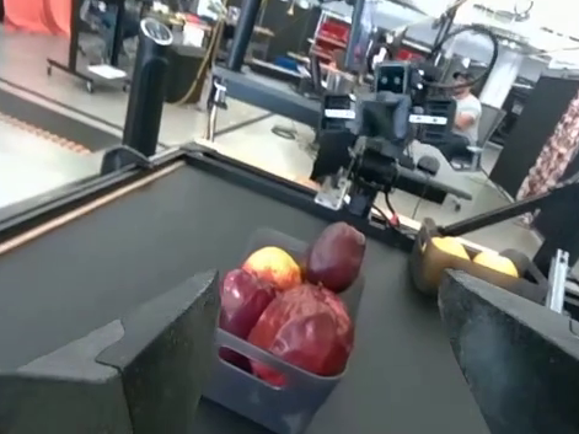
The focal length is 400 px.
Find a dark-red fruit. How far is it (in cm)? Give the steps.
Location: (334, 255)
Opposite edges: (311, 247), (360, 264)
Span in pixels = √((360 − 311)² + (264 − 247)²) = 52 px
Physical span ≈ 5.4 cm
Distance from the camera = focal length × physical span / span in pixels = 400 × 5.4 / 52 = 41.5 cm
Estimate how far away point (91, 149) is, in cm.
269.9
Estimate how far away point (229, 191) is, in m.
0.757
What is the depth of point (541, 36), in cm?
433.5
